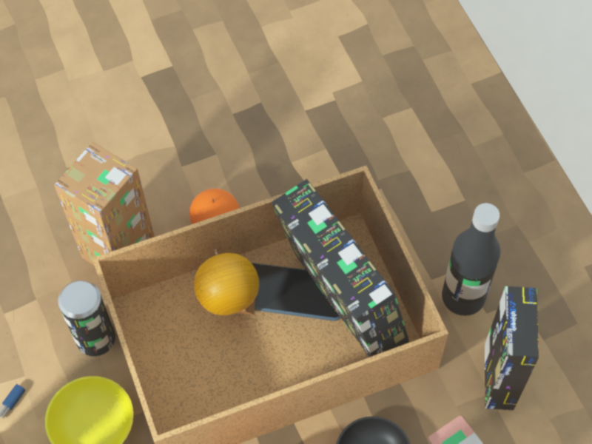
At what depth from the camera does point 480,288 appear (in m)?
1.483

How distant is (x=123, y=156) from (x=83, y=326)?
13.06 inches

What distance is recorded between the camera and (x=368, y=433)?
57.93 inches

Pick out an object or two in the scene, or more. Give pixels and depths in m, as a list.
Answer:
- plug [11,400]: 1.490 m
- bottle [473,263]: 1.429 m

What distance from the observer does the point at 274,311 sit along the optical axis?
5.095 ft

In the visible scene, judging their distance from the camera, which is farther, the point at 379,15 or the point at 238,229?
the point at 379,15

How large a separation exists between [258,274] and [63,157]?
13.81 inches

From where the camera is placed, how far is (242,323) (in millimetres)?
1551

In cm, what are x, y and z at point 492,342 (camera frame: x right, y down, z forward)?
(25.0, 15.3, 146.0)

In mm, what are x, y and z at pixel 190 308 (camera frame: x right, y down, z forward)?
(-143, 118, 1562)

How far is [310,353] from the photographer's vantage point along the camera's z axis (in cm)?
153.0

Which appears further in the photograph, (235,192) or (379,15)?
(379,15)

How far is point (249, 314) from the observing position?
5.071ft

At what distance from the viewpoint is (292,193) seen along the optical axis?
4.791ft

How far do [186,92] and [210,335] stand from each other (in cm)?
40.2

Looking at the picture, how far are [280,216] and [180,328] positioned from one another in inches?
8.61

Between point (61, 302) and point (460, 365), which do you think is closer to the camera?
point (61, 302)

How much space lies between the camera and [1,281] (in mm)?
1587
